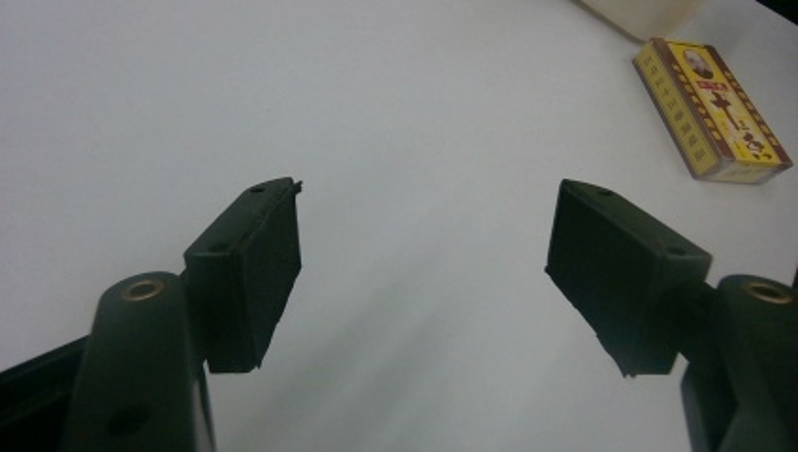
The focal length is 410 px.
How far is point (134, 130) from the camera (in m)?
0.20
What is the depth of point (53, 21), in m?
0.22
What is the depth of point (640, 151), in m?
0.28
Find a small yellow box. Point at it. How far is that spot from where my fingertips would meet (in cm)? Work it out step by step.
Where the fingertips would meet: pixel (416, 208), depth: about 10.8 cm
Small yellow box: pixel (727, 144), depth: about 26.5 cm
Forward = object depth - fingertip depth = 26.5 - 10.8 = 15.7 cm
Right of the fingertips: about 21.1 cm
Down from the fingertips: about -4.9 cm
Distance = sqrt(forward^2 + right^2 + down^2) = sqrt(15.7^2 + 21.1^2 + (-4.9)^2) = 26.8 cm
